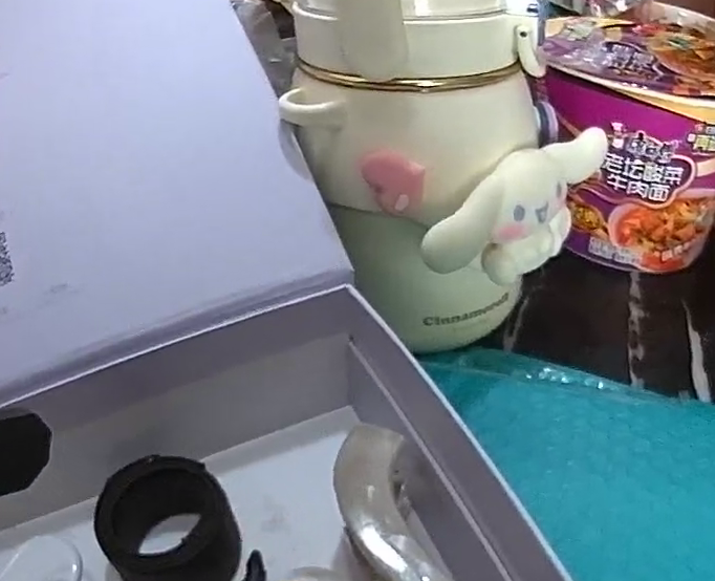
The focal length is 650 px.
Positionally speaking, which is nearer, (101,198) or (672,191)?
(101,198)

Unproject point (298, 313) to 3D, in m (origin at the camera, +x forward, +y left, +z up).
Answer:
(0.201, 0.018, -0.007)

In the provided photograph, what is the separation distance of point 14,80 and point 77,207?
65 millimetres

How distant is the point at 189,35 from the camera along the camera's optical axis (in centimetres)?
22.4

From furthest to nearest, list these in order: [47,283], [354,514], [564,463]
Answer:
1. [564,463]
2. [47,283]
3. [354,514]

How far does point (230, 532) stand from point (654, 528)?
13.5 cm

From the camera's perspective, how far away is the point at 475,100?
20.4cm

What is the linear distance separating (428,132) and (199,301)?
8.9cm

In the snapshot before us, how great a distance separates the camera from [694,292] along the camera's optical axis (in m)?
0.306

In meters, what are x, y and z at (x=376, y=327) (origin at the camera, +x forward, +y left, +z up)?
(0.190, -0.006, -0.011)

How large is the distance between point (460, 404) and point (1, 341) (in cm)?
15.8

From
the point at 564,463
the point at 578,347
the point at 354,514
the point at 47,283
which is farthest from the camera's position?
the point at 578,347

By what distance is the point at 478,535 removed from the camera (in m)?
0.154

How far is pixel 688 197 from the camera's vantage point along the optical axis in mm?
284

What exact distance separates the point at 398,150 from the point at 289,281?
55mm

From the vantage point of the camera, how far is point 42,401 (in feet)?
0.578

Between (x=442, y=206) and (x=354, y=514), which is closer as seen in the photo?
(x=354, y=514)

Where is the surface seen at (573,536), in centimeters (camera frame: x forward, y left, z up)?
(18.4, -7.0, -7.3)

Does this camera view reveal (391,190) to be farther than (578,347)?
No

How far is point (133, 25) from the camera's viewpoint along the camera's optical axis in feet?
0.730

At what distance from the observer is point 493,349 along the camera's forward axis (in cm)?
26.1

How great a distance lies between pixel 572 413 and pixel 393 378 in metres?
0.076

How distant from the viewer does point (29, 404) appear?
17.5 centimetres
